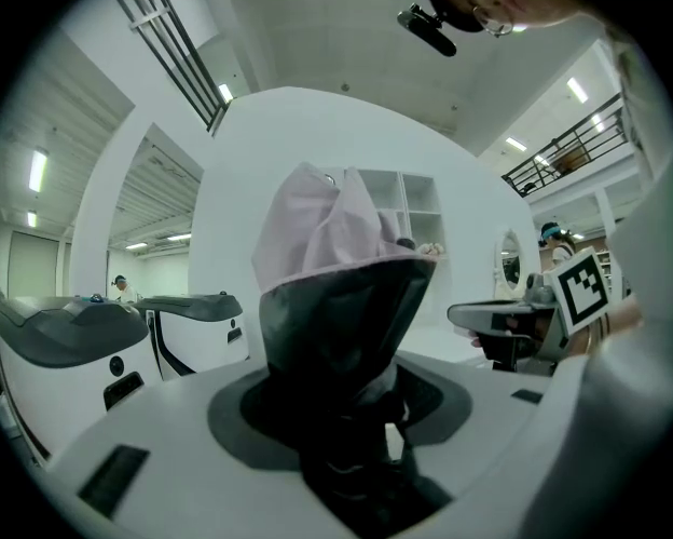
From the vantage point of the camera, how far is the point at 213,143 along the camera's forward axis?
1324mm

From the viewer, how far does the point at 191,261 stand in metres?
1.20

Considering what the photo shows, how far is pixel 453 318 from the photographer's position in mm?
177

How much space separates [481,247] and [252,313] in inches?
80.35

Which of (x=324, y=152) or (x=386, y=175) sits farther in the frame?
(x=324, y=152)

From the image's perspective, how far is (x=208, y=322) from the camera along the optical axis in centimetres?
63.6

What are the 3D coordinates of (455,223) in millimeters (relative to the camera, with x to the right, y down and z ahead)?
(1038, -405, 1206)

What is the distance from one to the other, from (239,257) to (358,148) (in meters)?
1.40

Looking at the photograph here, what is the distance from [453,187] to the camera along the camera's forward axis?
1242mm

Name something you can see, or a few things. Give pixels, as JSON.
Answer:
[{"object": "umbrella", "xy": [331, 285]}]

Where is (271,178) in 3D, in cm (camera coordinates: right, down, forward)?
(-56.5, -78.6, 125.0)

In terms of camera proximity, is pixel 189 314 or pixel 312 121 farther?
pixel 312 121

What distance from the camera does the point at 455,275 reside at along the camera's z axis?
1.17m

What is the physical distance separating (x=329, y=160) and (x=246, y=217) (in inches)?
33.86

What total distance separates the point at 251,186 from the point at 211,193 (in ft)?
1.48

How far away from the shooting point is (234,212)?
48.47 inches

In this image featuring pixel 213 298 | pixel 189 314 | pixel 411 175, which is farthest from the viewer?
pixel 411 175

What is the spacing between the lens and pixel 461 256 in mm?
1181
